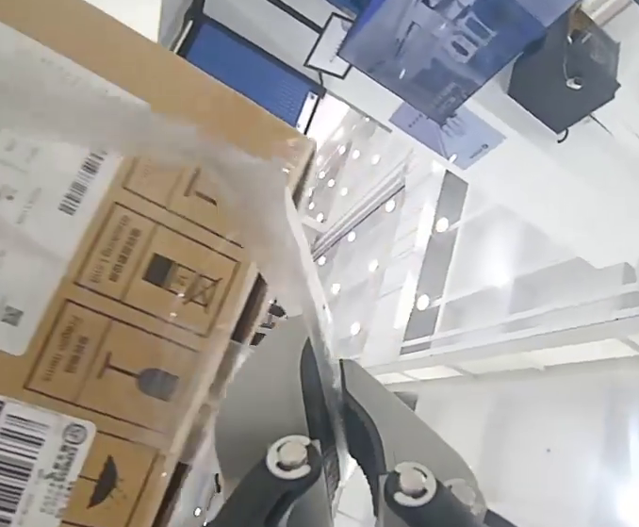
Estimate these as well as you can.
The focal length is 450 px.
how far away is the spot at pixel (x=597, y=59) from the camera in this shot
Approximately 3.310 m

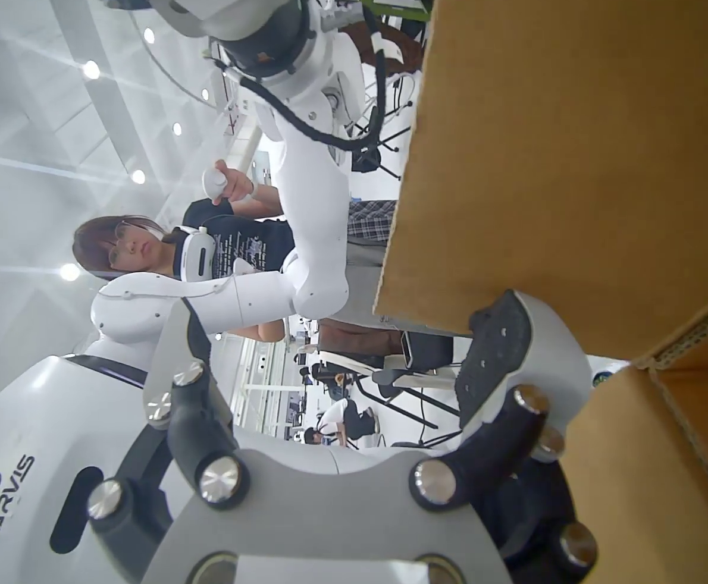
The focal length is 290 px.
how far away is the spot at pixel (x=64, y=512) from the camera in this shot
Approximately 0.212 m

